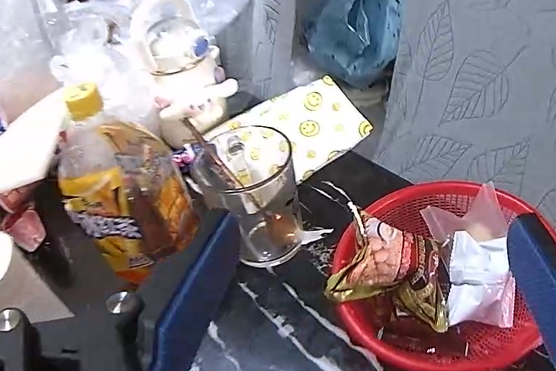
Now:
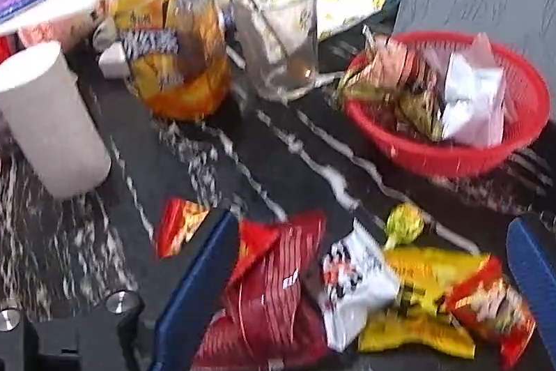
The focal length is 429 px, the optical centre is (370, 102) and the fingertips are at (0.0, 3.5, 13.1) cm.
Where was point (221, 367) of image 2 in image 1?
out of view
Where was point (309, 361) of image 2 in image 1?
out of view
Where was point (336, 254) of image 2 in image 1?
out of view
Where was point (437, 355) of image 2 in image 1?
out of view
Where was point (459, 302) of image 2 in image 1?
out of view
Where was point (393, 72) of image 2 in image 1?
[389, 268]
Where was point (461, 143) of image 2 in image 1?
[469, 326]
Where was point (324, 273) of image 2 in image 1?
out of view
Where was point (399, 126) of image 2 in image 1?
[399, 314]
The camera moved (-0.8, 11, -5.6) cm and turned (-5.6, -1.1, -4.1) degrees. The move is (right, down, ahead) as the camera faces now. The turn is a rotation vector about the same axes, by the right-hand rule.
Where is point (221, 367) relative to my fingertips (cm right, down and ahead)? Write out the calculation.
In image 1: out of view, so can't triangulate
Estimated depth ≈ 21.3 cm
Right of the camera ≈ -9.1 cm
Down from the camera ≈ 16.1 cm
From the fingertips = (right, down, depth) - fingertips = (-9.1, 16.1, 21.3) - (0.0, 3.5, 13.1) = (-9.1, 12.6, 8.2) cm
Between the fingers? no
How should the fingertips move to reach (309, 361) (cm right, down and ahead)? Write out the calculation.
In image 1: out of view, so can't triangulate
Estimated depth ≈ 21.9 cm
Right of the camera ≈ -3.6 cm
Down from the camera ≈ 15.3 cm
From the fingertips = (right, down, depth) - fingertips = (-3.6, 15.3, 21.9) - (0.0, 3.5, 13.1) = (-3.6, 11.8, 8.8) cm
Between the fingers? no
